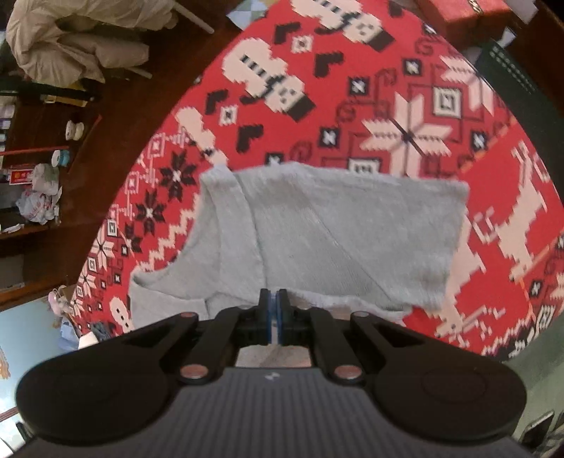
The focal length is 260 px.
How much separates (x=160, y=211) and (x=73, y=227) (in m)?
1.570

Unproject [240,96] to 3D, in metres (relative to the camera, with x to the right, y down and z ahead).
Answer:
(-0.038, -0.169, 0.294)

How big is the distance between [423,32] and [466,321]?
0.339 m

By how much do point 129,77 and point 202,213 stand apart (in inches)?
42.64

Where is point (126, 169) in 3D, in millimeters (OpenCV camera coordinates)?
(-700, -302, 1110)

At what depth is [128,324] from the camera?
0.453 m

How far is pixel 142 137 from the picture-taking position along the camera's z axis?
1.037 meters

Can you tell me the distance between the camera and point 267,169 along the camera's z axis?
0.280m

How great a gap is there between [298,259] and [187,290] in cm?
17.5

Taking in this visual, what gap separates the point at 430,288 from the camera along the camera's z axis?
0.231 metres

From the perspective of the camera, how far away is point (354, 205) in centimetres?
25.9

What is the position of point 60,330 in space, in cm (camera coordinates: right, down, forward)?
(-147.7, 69.2, 128.8)

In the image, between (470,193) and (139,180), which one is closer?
(470,193)

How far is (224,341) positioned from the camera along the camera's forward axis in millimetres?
72

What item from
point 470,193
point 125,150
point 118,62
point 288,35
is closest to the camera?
point 470,193

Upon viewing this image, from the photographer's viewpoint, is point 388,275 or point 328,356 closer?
point 328,356

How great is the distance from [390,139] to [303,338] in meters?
0.228

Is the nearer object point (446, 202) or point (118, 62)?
point (446, 202)

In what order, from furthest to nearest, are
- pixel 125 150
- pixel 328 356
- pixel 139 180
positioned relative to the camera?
pixel 125 150, pixel 139 180, pixel 328 356

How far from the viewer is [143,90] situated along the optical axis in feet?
3.254

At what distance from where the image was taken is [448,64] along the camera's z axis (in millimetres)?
193

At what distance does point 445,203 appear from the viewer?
22.2 cm

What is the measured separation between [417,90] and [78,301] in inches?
31.94
